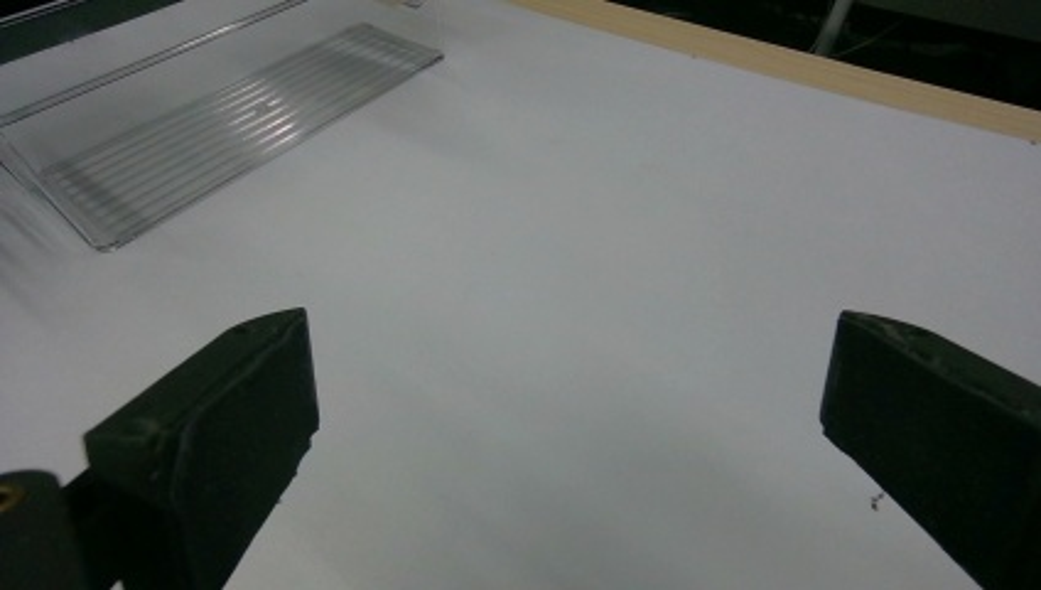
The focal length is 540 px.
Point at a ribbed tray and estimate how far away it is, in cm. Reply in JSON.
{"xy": [143, 175], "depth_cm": 29.9}
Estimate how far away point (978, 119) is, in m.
0.360
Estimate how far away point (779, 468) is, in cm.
18.4
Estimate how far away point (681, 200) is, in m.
0.277
